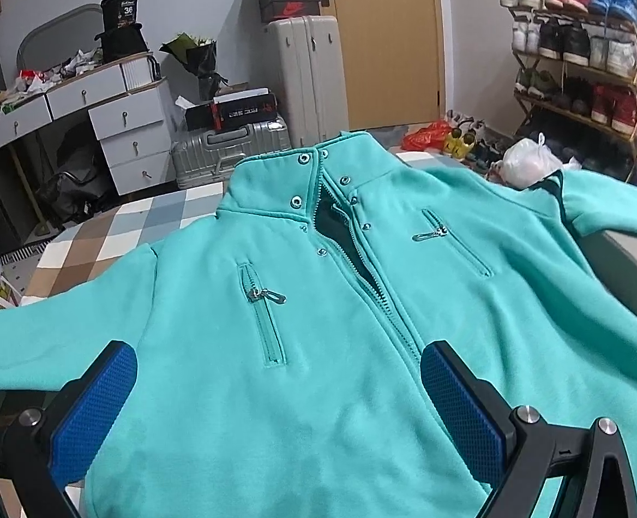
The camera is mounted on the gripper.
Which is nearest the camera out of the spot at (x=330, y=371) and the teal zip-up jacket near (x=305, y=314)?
the spot at (x=330, y=371)
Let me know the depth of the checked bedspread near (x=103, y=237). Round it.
41 centimetres
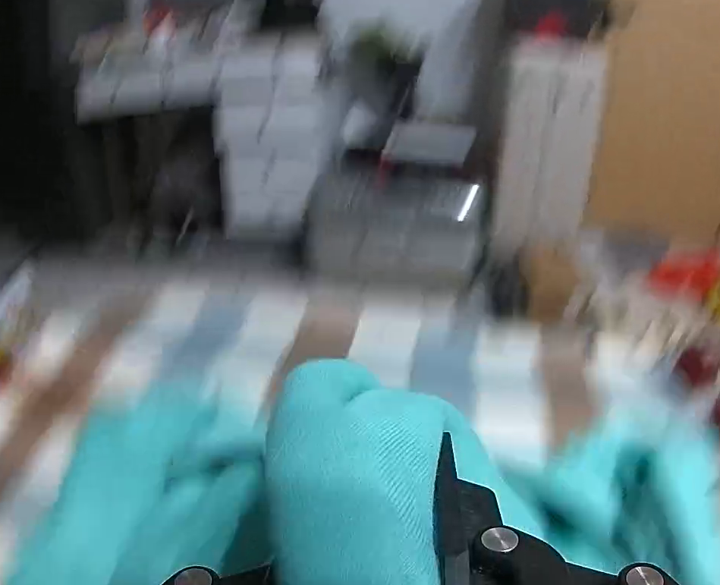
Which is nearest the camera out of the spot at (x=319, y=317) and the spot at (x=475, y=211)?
the spot at (x=319, y=317)
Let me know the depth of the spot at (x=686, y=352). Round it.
90 centimetres
